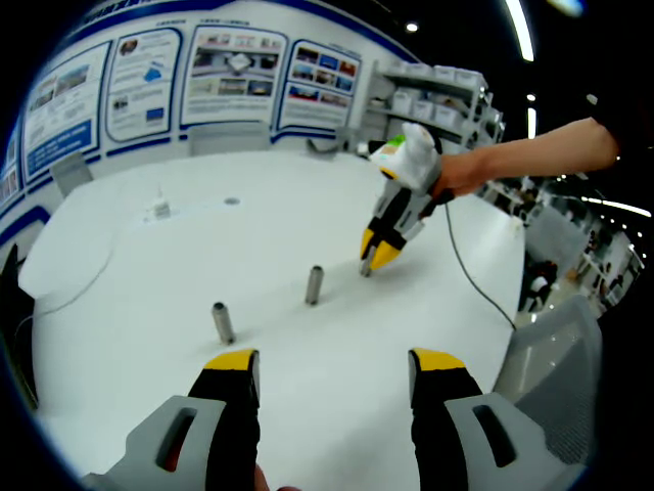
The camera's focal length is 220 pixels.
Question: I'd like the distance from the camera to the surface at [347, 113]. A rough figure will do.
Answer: 236 centimetres

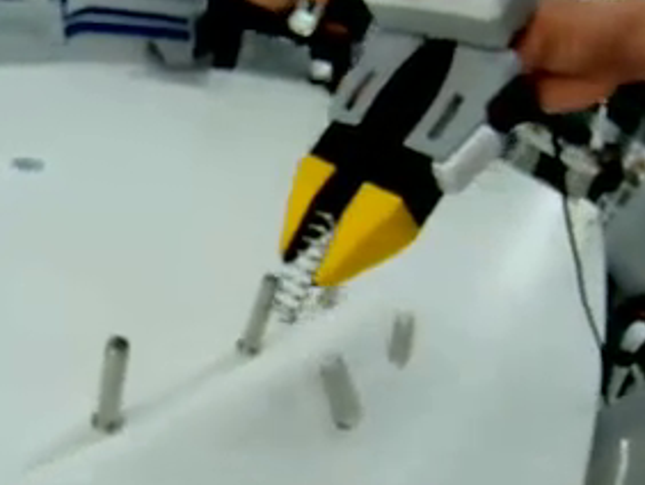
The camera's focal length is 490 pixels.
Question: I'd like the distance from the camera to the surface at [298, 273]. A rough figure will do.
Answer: 21 centimetres

